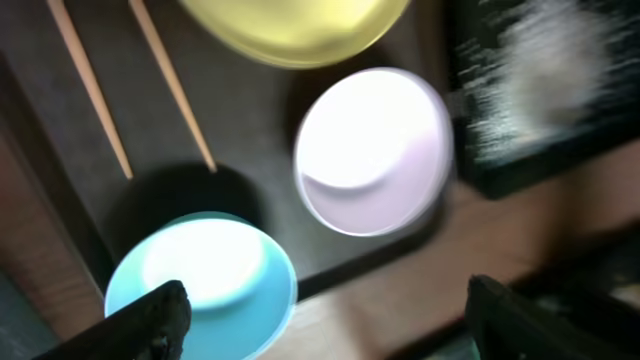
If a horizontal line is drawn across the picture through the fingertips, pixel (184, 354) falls below it.
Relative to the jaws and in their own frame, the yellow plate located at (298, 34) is 17 millimeters to the left, 64 millimeters up and 185 millimeters forward.
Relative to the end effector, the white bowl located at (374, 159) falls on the right.
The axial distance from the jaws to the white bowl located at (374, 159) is 188 millimeters.
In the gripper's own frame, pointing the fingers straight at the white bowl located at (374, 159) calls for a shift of 45 millimeters to the right and 35 millimeters down.
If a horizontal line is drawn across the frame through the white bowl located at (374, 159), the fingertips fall below it.
